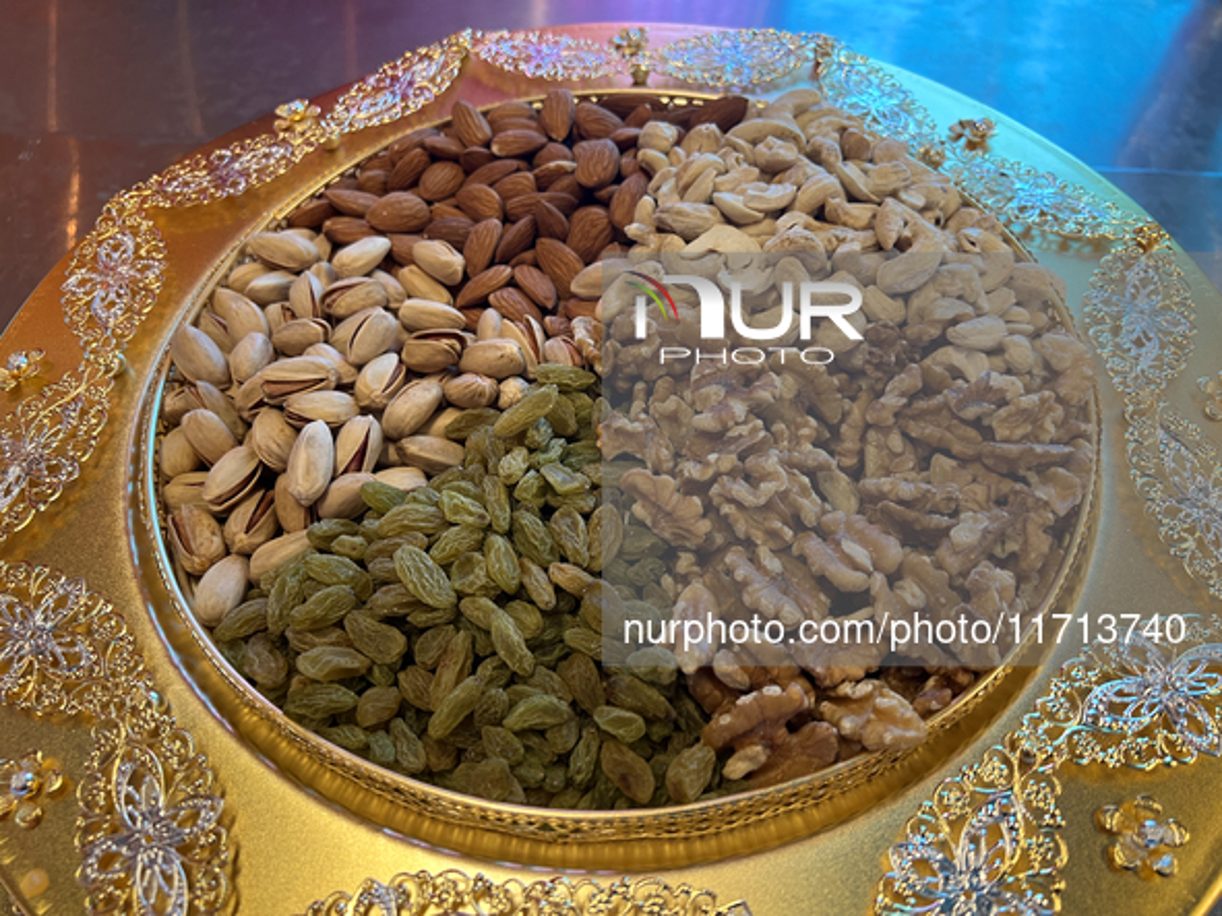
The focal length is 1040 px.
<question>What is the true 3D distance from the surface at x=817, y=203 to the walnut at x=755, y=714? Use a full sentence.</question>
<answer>The straight-line distance between the surface at x=817, y=203 and the walnut at x=755, y=714 is 159 mm.</answer>
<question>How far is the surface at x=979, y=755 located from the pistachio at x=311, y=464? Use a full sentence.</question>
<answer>Between the surface at x=979, y=755 and the pistachio at x=311, y=464, the distance is 178 mm.</answer>
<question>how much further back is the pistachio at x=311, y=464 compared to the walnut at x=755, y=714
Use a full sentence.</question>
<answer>The depth of the pistachio at x=311, y=464 minus the depth of the walnut at x=755, y=714 comes out to 41 mm.</answer>
